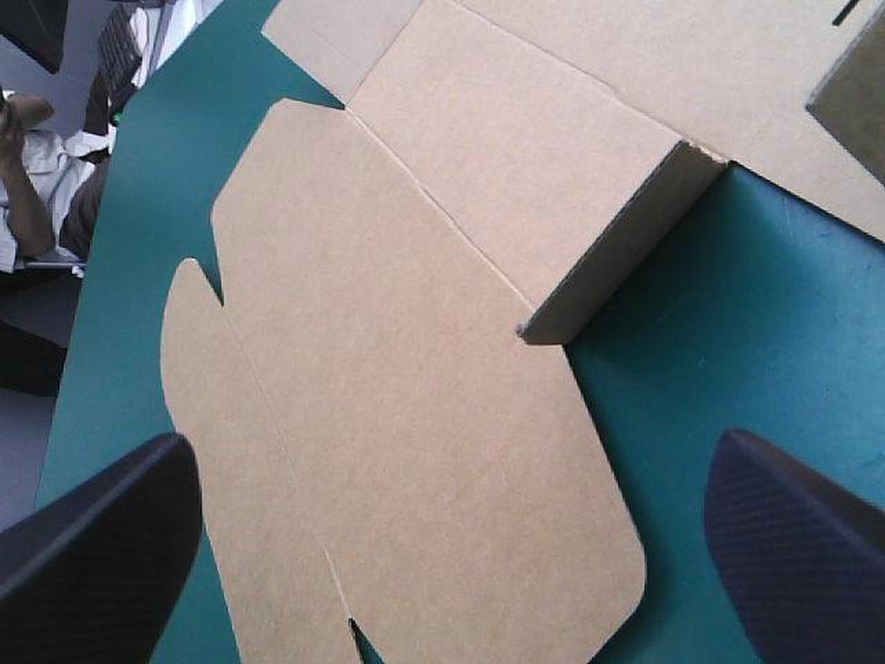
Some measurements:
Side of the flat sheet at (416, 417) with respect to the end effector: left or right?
left
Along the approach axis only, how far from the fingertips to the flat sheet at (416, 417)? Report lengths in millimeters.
around 207 mm
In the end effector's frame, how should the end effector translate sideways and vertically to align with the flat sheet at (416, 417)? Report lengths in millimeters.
15 mm left, 109 mm down
